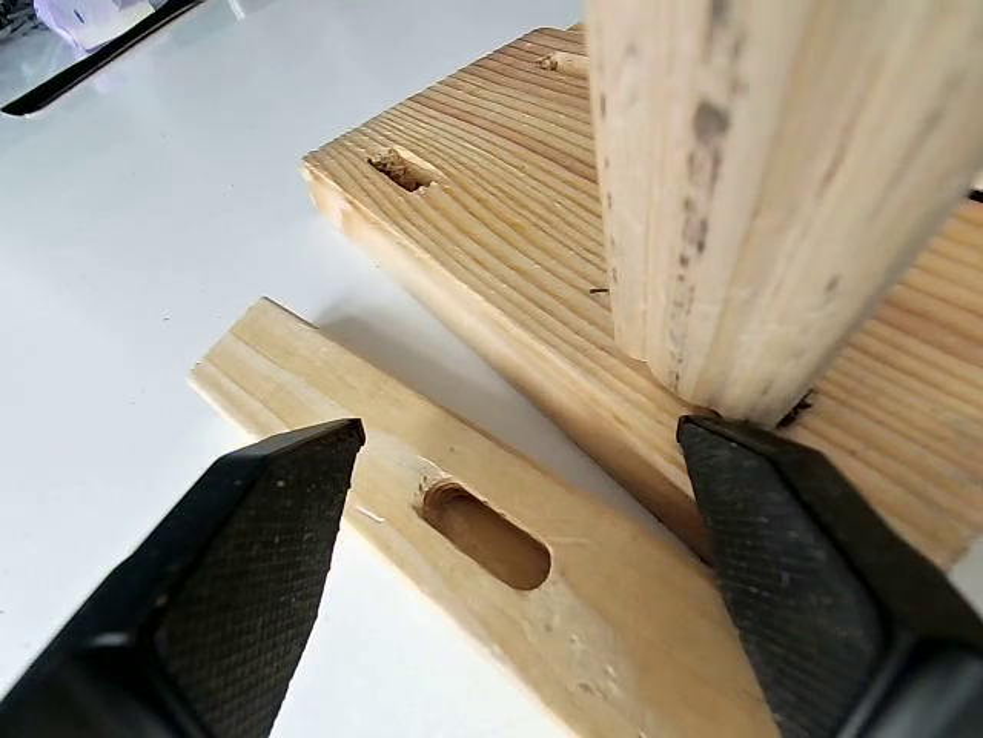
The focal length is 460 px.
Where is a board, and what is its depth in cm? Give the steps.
Location: (608, 621)
Edges: (438, 603), (552, 476)
Apparent span = sqrt((552 - 438)^2 + (603 - 476)^2) = 171 px
Physical span: about 3.6 cm
Depth = focal length * physical span / apparent span = 460 * 3.6 / 171 = 9.7 cm
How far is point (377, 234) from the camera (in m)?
0.167
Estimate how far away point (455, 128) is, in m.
0.185
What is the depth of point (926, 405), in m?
0.091
